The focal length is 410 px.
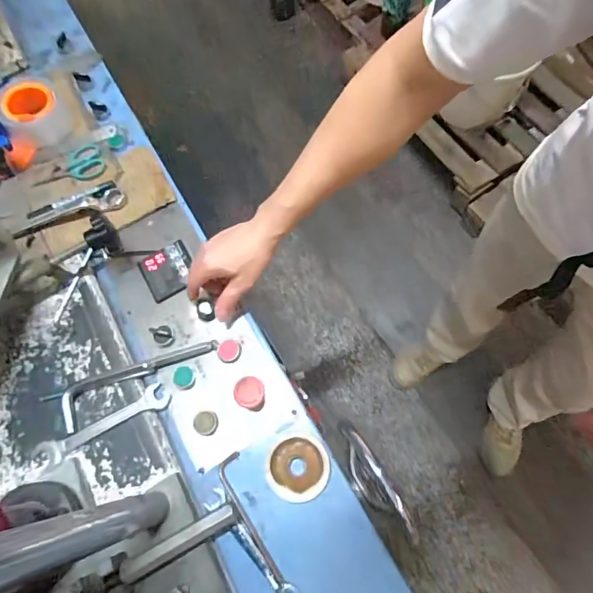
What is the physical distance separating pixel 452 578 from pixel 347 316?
30.08 inches

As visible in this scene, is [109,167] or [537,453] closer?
[109,167]

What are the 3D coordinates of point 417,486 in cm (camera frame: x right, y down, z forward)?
(33.4, 52.4, 114.9)

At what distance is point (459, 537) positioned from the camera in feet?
3.689

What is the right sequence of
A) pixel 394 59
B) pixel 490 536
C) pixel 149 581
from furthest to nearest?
pixel 490 536 > pixel 149 581 > pixel 394 59

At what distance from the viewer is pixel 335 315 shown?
4.560 ft

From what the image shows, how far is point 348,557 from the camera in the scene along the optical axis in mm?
467

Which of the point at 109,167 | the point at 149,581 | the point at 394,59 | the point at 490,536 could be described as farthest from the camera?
the point at 490,536

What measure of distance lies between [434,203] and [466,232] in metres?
0.148

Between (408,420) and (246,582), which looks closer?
(246,582)

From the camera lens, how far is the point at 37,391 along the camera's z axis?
1.777ft

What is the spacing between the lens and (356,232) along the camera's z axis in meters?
1.463

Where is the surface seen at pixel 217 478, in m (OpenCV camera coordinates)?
(-0.094, 0.218, 0.497)

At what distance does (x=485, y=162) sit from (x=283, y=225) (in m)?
1.152

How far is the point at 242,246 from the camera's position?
19.29 inches

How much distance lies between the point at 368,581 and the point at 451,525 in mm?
817

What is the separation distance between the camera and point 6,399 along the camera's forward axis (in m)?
0.541

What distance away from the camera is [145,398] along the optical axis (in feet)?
1.726

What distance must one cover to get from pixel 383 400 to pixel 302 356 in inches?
11.02

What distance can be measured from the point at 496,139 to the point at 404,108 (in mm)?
1146

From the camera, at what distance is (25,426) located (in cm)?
52.8

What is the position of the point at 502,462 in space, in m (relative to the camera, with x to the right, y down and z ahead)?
(0.588, 0.471, 1.185)

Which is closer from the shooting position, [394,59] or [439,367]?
[394,59]
